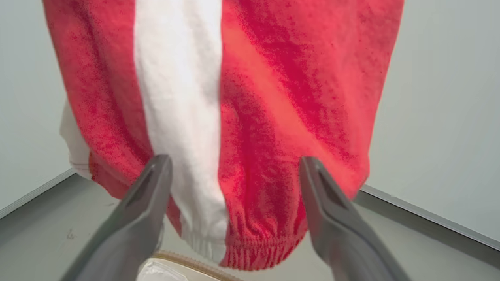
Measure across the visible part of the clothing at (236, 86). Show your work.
Real size ≈ 13.6 cm
Edges: (65, 86), (382, 86)
Apparent size = 382 − 65 = 317 px
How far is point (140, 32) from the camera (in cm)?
10.9
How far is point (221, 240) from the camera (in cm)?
12.8
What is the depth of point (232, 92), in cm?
12.0
